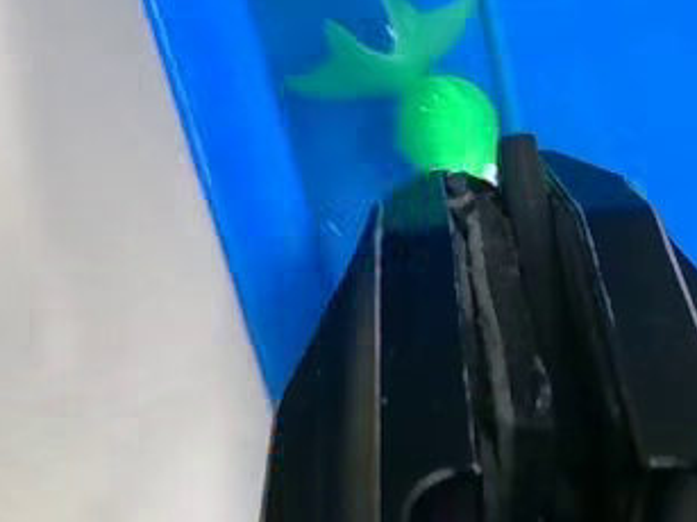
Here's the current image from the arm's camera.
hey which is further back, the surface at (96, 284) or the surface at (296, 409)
surface at (96, 284)

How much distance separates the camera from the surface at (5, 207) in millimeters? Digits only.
156

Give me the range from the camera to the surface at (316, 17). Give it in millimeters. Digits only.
151

